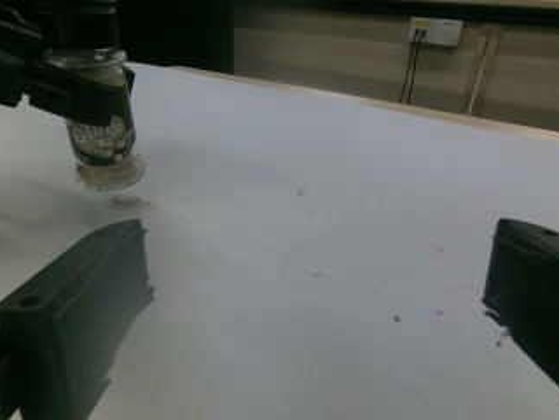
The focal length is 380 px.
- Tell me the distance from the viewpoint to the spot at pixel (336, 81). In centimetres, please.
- 153.9 centimetres
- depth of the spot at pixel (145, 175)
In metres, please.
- 0.301 metres
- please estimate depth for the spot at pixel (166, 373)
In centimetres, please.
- 15.5 centimetres
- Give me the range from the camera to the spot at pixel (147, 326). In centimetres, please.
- 17.5 centimetres
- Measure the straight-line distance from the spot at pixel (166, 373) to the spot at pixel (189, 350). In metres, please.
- 0.013 metres
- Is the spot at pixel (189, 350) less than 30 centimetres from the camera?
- yes
